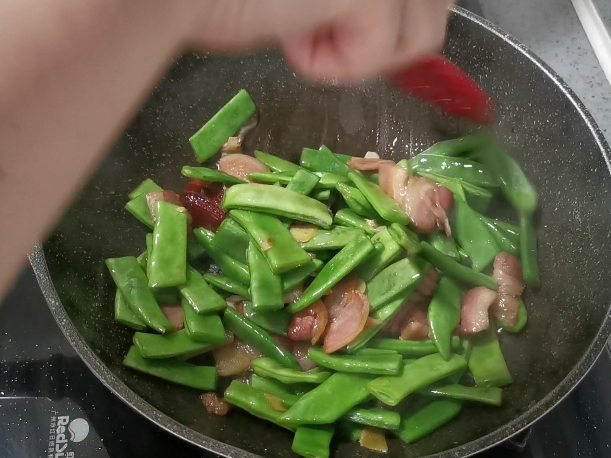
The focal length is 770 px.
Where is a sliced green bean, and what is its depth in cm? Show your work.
Position in the image: (277, 202)
Opposite edges: (225, 191), (330, 215)
Size in pixels = sqrt((330 - 225)**2 + (215 - 191)**2) = 108 px
Physical size ~ 5.2 cm
Distance = focal length * physical size / size in pixels = 770 * 5.2 / 108 = 37.1 cm
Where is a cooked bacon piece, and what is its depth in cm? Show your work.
Position in the image: (417, 197)
Opposite edges: (380, 167), (449, 224)
Size in pixels = sqrt((449 - 380)**2 + (224 - 167)**2) = 89 px
Physical size ~ 4.5 cm
Distance = focal length * physical size / size in pixels = 770 * 4.5 / 89 = 38.9 cm
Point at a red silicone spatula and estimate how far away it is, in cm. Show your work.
Position in the image: (446, 88)
Opposite edges: (402, 70), (494, 112)
Size in pixels = sqrt((494 - 402)**2 + (112 - 70)**2) = 101 px
Physical size ~ 5.1 cm
Distance = focal length * physical size / size in pixels = 770 * 5.1 / 101 = 38.9 cm
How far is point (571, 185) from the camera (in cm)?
37.8
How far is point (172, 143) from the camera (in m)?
0.412
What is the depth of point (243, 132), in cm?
42.5
